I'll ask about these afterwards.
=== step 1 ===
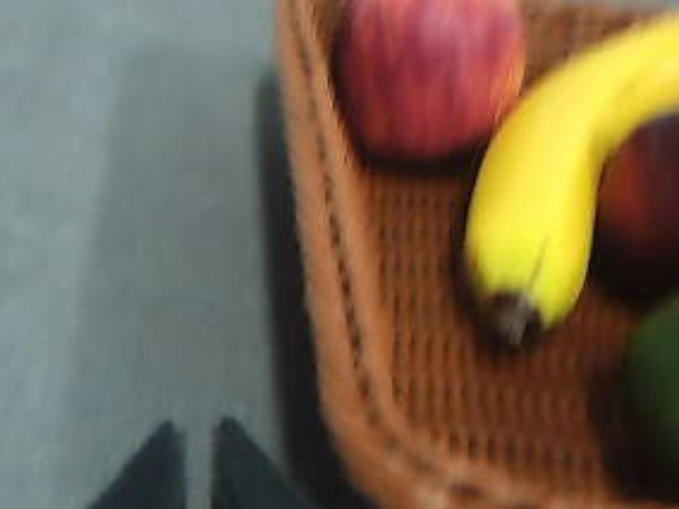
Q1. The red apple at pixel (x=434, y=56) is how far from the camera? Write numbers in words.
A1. Thirty-eight centimetres

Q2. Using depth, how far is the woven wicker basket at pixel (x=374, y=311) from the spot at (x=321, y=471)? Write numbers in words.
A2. Six centimetres

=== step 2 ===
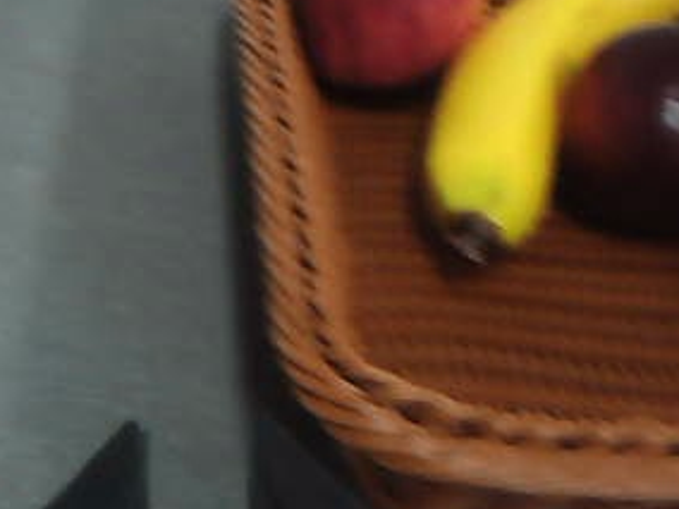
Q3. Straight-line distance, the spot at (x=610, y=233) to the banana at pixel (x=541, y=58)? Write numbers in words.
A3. Six centimetres

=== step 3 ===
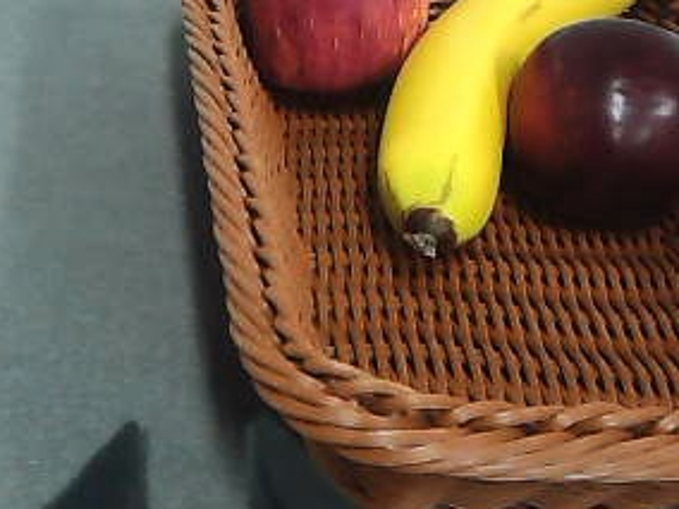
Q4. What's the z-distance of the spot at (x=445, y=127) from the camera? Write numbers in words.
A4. Thirty-four centimetres

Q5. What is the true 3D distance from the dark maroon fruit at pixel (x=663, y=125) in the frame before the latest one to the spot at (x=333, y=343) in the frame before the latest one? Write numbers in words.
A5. Sixteen centimetres

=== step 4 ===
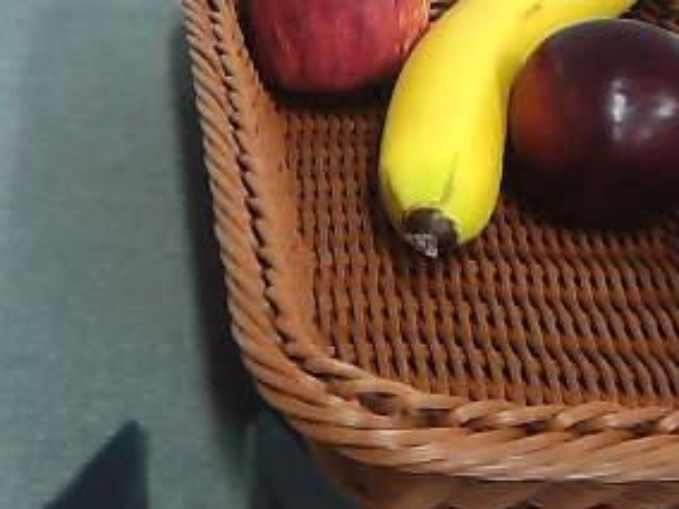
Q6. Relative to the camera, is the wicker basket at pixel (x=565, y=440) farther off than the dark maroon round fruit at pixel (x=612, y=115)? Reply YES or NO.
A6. NO

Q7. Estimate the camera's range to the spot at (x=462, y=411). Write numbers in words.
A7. Twenty-one centimetres

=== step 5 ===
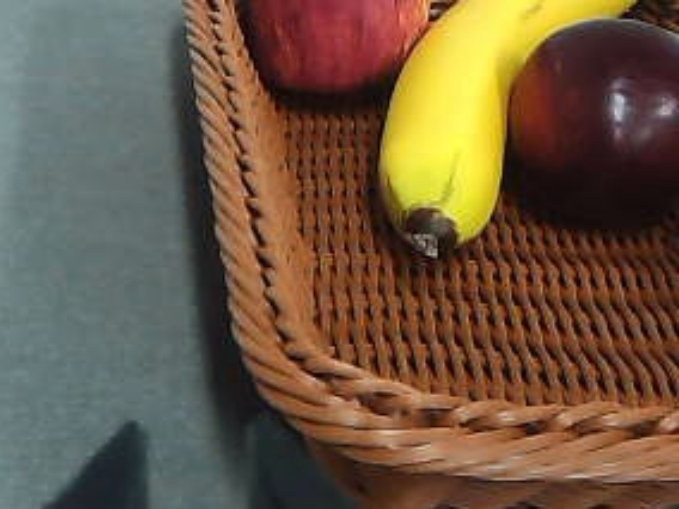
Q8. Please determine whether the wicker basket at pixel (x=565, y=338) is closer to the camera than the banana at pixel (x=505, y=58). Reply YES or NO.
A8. YES

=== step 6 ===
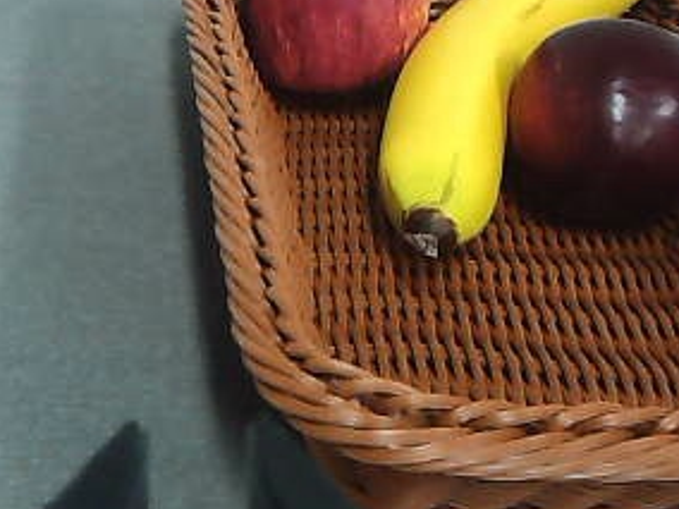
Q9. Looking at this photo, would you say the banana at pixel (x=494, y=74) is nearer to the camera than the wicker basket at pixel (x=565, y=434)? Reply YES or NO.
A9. NO

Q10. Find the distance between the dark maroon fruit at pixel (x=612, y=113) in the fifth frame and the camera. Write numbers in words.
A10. Thirty-five centimetres

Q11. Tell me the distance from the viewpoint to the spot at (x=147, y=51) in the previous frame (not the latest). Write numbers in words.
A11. Forty-five centimetres

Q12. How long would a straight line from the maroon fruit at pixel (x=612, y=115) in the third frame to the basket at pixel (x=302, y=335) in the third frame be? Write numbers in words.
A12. Sixteen centimetres

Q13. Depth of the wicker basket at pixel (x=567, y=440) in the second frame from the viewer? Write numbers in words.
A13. Twenty-two centimetres

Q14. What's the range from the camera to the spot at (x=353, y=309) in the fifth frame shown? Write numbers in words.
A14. Thirty-two centimetres

